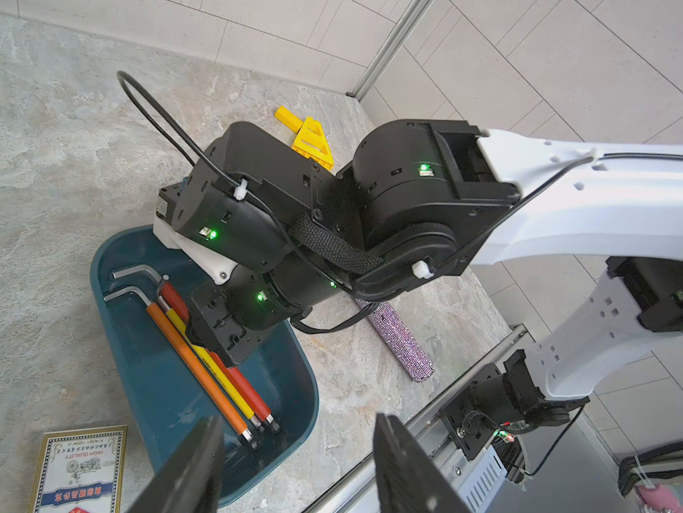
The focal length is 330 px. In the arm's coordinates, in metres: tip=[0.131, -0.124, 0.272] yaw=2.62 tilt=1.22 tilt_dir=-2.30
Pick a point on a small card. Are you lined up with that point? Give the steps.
Small card: at (76, 486)
Spot straight below the gripper: (144, 494)
Error right in the picture ≈ -0.050 m
Error up in the picture ≈ 0.001 m
Picture right, in the arm's axes = (cos(yaw), sin(yaw)) = (cos(2.62), sin(2.62)) = (-0.867, 0.498)
Picture up, in the arm's axes = (-sin(yaw), cos(yaw)) = (-0.498, -0.867)
Move = error right × picture right + error up × picture up = -0.050 × (-0.867, 0.498) + 0.001 × (-0.498, -0.867) = (0.043, -0.026) m
New position = tip + move = (0.131, -0.124) + (0.043, -0.026) = (0.174, -0.150) m
Distance to move = √(0.043² + (-0.026)²) = 0.050 m
Lined up (within 0.02 m)? 0.050 ≥ 0.02, so no
